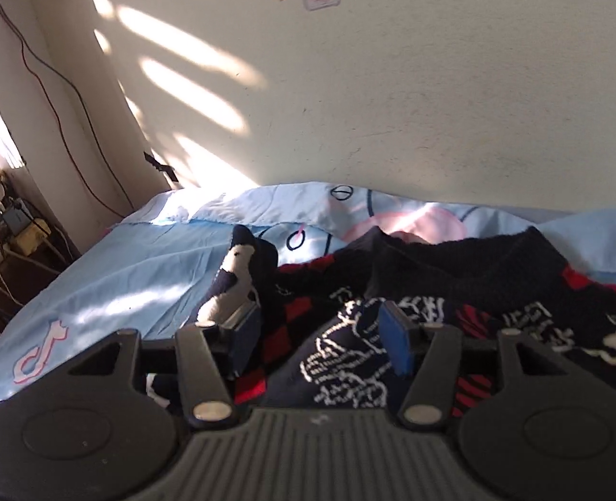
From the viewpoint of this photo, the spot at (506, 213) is 28.3 centimetres away.
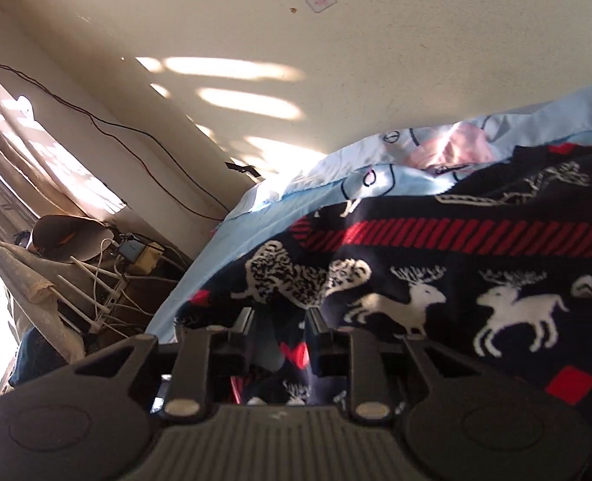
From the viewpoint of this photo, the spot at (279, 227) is 44.9 centimetres away.
